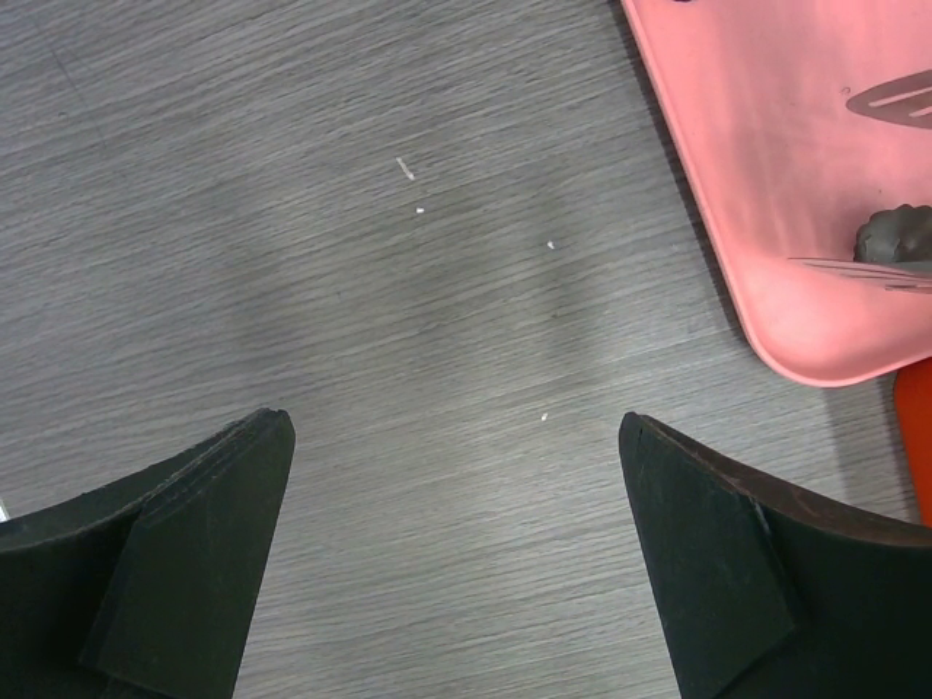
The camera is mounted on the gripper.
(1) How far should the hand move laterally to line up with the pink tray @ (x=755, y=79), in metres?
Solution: Right: 0.113 metres.
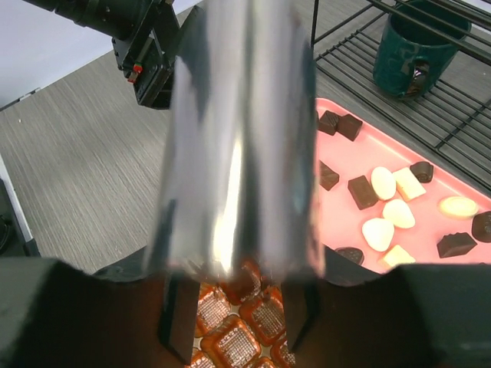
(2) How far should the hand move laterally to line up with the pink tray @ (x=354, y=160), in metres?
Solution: Right: 0.136 metres.
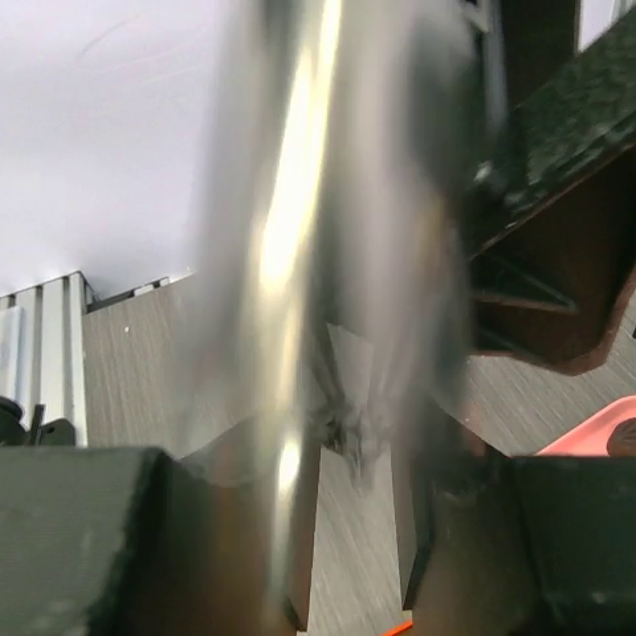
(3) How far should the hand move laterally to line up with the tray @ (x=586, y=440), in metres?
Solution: Right: 0.160 metres.
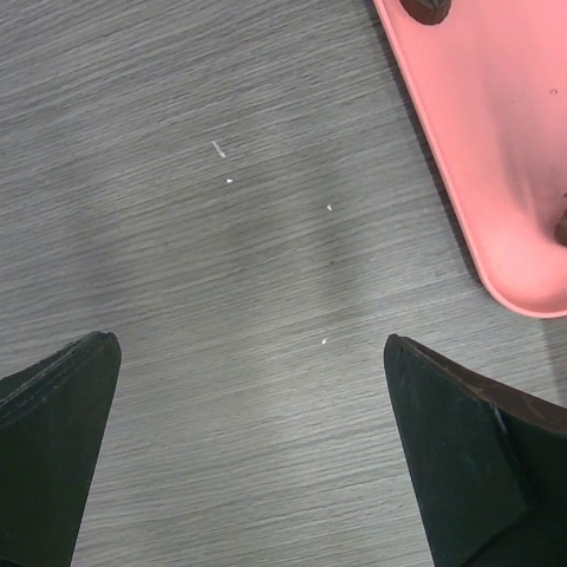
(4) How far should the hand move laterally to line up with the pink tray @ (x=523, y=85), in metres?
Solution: Right: 0.134 metres.
